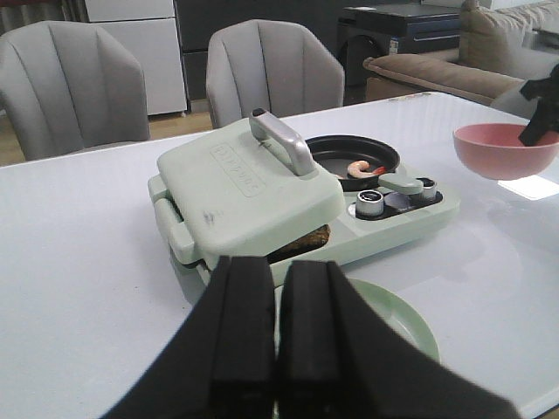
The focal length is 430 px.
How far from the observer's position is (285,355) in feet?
0.277

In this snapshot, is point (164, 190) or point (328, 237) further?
point (164, 190)

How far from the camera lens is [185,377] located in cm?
6.9

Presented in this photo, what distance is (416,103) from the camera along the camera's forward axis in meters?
1.123

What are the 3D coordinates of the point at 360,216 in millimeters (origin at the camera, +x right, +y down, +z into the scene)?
(98, 33, 522)

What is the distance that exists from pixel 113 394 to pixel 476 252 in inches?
17.58

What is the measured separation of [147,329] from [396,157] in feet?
1.355

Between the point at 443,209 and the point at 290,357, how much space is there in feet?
1.639

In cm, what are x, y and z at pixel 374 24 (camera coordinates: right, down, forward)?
(50.6, -89.0, 232.0)

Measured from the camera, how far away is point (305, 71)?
1490 mm

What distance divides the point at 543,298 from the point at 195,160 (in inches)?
17.39

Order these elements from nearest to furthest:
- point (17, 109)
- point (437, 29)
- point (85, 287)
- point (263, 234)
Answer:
point (263, 234) < point (85, 287) < point (17, 109) < point (437, 29)

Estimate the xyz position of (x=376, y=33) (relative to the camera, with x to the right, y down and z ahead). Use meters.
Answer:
(0.514, -0.840, 2.313)

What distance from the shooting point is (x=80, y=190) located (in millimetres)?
734

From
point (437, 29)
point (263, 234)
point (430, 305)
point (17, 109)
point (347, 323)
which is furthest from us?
point (437, 29)

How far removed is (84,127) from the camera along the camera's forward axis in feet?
5.534

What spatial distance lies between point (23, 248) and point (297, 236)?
0.396 metres

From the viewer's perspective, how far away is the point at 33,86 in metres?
1.523

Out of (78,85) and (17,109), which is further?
(78,85)

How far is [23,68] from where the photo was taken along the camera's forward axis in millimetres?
1487

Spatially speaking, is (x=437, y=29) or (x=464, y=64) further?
(x=437, y=29)

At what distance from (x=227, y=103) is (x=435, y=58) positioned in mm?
1148

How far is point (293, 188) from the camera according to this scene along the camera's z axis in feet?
1.523
